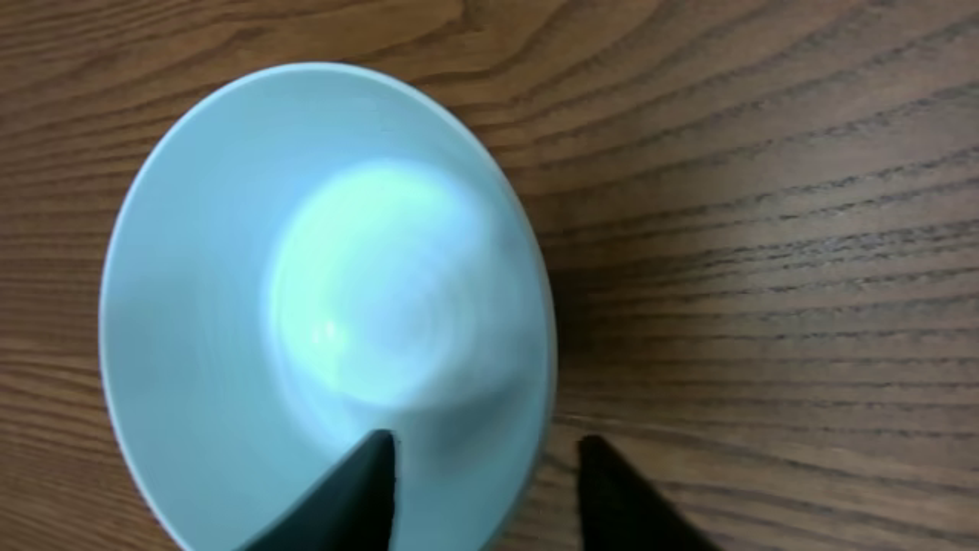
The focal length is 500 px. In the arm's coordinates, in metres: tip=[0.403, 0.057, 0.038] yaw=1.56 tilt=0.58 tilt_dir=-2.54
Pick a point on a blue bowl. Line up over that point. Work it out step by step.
Blue bowl: pixel (325, 305)
Going straight down, the gripper lands at: (536, 407)
Gap right in the image ~ -0.067 m
Gap up in the image ~ 0.024 m
Image right, in the arm's axes = (cos(yaw), sin(yaw)) = (cos(1.56), sin(1.56)) = (0.011, 1.000)
Image up, in the arm's axes = (-sin(yaw), cos(yaw)) = (-1.000, 0.011)
Move = gap right * image right + gap up * image up = -0.067 * (0.011, 1.000) + 0.024 * (-1.000, 0.011) = (-0.025, -0.067) m
Target = tip + move = (0.403, 0.057) + (-0.025, -0.067) = (0.378, -0.010) m
Length of the move = sqrt((-0.025)**2 + (-0.067)**2) = 0.072 m
Lined up before moving (within 0.02 m)? 0.072 >= 0.02, so no
